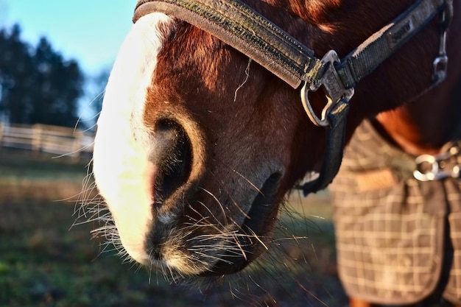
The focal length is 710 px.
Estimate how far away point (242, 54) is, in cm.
63.5
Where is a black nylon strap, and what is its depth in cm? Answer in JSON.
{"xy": [331, 149], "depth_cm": 71.8}
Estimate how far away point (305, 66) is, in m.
0.65
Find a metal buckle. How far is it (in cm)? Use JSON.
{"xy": [328, 90], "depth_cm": 67.2}
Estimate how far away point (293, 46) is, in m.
0.65
